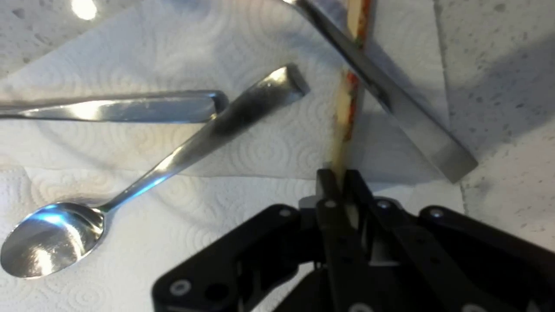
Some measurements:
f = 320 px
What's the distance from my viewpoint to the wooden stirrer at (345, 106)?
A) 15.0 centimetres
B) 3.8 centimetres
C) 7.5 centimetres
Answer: A
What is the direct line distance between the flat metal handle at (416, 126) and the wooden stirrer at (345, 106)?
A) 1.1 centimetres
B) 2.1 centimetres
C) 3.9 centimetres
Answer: C
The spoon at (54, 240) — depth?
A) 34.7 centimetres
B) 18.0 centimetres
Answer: B
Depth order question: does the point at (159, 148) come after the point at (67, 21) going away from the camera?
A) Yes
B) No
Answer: A
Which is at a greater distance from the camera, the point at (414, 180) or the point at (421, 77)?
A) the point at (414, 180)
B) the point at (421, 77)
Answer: A
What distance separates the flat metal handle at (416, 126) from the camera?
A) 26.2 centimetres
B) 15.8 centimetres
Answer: B
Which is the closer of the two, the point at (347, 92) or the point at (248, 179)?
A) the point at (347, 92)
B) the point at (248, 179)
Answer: A
